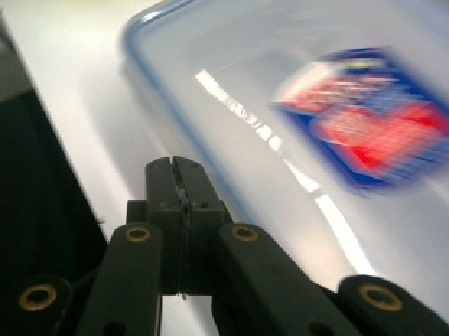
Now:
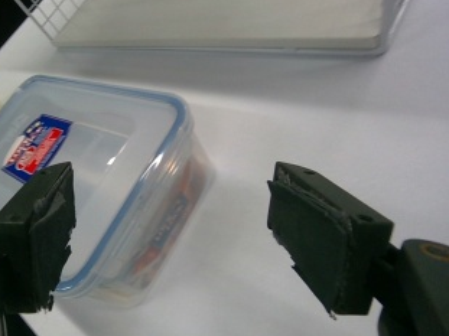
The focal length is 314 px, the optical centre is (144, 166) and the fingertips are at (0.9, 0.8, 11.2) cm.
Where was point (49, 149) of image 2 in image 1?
[417, 146]
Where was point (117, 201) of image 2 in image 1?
out of view
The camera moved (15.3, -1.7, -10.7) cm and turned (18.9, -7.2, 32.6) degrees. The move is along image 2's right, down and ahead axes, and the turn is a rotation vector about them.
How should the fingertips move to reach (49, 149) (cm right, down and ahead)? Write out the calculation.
Match in image 1: (417, 146)
Lens distortion: small
Corrected for the turn = (417, 146) rotated by (-18.9, 7.2, -32.6) degrees = (446, 81)
Disparity in x = 446 - 49 = 397 px
Pixels from centre = 446 - 144 = 302 px
Depth = (focal length × move right - pixels from centre × move ahead) / disparity = (314 × 15.3 - 302 × (-10.7)) / 397 = (4804.2 - (-3231.4)) / 397 = 8035.6 / 397 = 20.2 cm
Right of the camera = (x - centre x) × depth / focal length = (49 - 144) × 20.2 / 314 = -6.1 cm
Down from the camera = (y - centre y) × depth / focal length = (149 - 166) × 20.2 / 314 = -1.1 cm
Offset = (right, down, depth) - fingertips = (-6.1, -1.1, 20.2) - (0.9, 0.8, 11.2) = (-7.0, -1.9, 9.0) cm
Between the fingers? no
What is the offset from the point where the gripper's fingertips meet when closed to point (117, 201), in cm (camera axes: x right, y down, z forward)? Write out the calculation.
Match in image 1: out of view, so can't triangulate
Depth ≈ 15.5 cm
Right of the camera = (x - centre x) × depth / focal length = (117 - 144) × 15.5 / 314 = -1.3 cm
Down from the camera = (y - centre y) × depth / focal length = (201 - 166) × 15.5 / 314 = 1.7 cm
Offset = (right, down, depth) - fingertips = (-1.3, 1.7, 15.5) - (0.9, 0.8, 11.2) = (-2.2, 0.9, 4.3) cm
Between the fingers? no
